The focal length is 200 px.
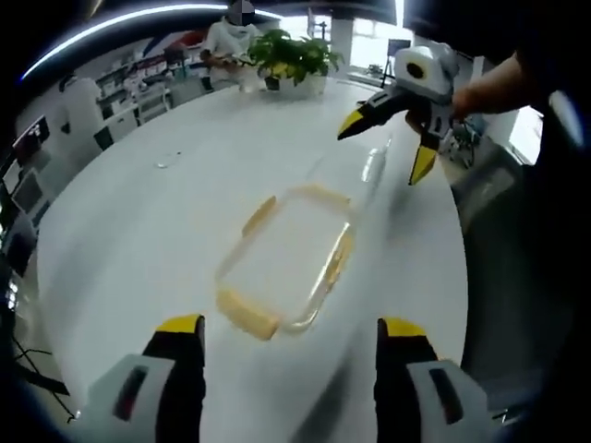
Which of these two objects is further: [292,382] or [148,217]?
[148,217]

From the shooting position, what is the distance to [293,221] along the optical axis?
243mm

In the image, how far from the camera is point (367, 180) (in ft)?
1.007

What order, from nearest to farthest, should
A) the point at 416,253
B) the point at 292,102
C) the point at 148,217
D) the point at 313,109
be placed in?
the point at 416,253
the point at 148,217
the point at 313,109
the point at 292,102

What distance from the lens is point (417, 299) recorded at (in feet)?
0.579

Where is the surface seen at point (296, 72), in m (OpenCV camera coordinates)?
(0.013, -0.574, 0.547)

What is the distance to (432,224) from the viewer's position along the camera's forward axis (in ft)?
0.821

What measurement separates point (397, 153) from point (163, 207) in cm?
49.3

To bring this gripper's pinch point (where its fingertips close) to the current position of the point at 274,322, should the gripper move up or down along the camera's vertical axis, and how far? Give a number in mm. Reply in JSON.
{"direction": "down", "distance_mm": 31}

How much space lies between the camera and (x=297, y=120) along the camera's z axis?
48.4 centimetres

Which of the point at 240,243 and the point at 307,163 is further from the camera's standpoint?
the point at 307,163

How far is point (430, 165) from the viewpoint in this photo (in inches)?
6.86

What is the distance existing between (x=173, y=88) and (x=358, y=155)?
2.919 m

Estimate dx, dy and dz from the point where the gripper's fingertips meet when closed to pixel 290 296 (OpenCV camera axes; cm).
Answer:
(0.0, 1.5, 5.8)

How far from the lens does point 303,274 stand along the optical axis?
197 millimetres

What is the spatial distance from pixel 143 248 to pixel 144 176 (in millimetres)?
213

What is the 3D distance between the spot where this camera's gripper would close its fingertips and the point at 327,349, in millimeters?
71

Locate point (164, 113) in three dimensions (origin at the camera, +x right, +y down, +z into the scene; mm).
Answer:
(-638, -571, 688)

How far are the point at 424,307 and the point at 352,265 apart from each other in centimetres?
10.2

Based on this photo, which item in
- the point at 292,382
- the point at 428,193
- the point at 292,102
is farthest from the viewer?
the point at 292,102

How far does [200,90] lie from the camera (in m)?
1.996

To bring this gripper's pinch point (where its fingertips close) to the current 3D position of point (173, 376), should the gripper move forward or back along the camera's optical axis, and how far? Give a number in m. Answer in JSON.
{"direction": "back", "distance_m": 0.077}

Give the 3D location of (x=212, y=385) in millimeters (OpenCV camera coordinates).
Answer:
(-72, 140, 121)

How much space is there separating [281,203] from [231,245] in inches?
3.50

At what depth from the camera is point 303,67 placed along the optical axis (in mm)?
551

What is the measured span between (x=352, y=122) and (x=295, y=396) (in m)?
0.308

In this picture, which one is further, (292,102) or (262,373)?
(292,102)
